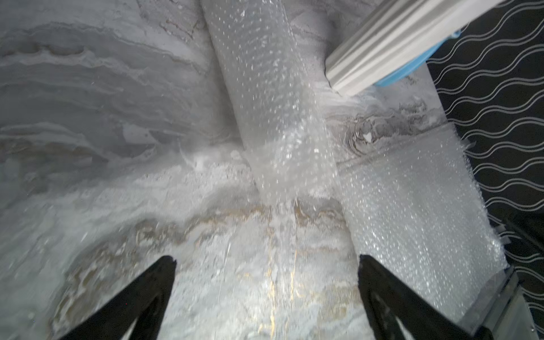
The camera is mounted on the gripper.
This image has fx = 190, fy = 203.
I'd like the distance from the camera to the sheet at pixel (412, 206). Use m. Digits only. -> 0.361
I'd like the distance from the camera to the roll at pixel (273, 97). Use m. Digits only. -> 0.189
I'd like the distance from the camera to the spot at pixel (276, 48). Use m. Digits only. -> 0.197
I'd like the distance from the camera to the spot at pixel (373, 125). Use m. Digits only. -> 0.365
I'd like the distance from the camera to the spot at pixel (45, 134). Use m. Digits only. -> 0.178
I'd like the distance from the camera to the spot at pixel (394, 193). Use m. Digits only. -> 0.349
